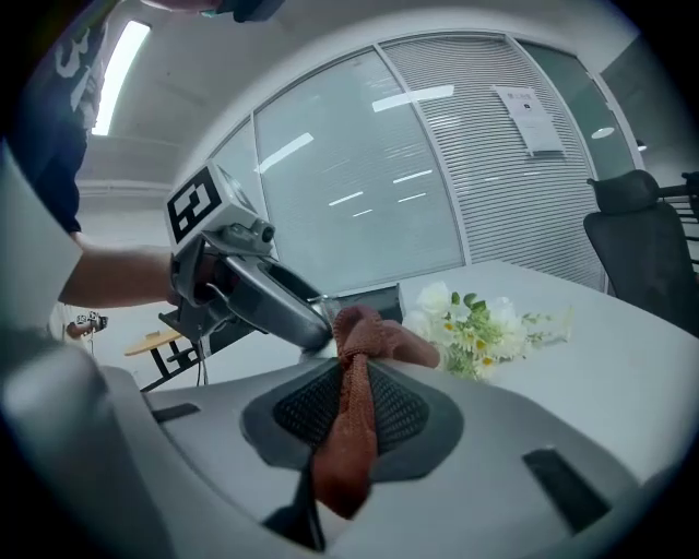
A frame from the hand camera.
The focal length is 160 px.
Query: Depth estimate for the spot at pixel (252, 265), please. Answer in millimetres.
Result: 119mm
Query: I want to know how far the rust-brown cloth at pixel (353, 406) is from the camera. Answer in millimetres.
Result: 87mm
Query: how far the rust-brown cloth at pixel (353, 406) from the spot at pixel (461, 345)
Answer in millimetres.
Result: 140mm
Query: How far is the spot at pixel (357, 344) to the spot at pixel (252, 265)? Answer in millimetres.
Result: 100mm
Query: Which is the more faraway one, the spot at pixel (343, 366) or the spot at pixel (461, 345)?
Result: the spot at pixel (461, 345)
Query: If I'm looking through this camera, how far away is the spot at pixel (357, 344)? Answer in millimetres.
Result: 106mm
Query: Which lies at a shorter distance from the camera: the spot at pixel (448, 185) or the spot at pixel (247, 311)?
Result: the spot at pixel (247, 311)
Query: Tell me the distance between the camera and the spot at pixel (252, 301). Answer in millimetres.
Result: 102mm
